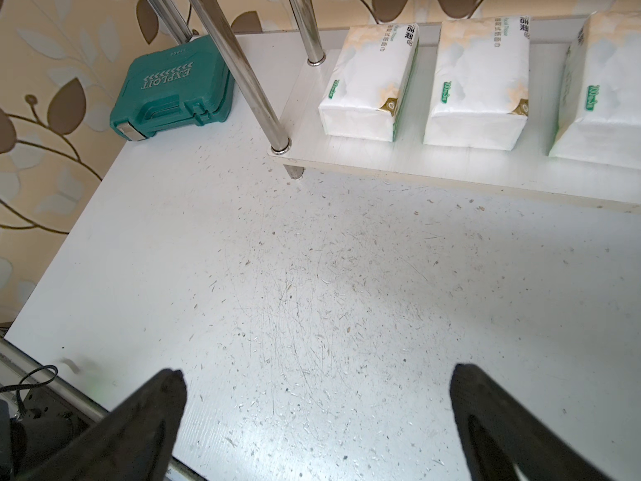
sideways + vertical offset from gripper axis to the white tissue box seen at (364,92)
5.9cm to the right, then 7.4cm up.
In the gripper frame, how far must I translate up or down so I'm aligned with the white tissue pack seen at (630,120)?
5.9cm up.
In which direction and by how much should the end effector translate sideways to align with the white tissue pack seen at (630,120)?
26.1cm to the right.
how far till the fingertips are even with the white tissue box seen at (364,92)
Approximately 28.7cm.
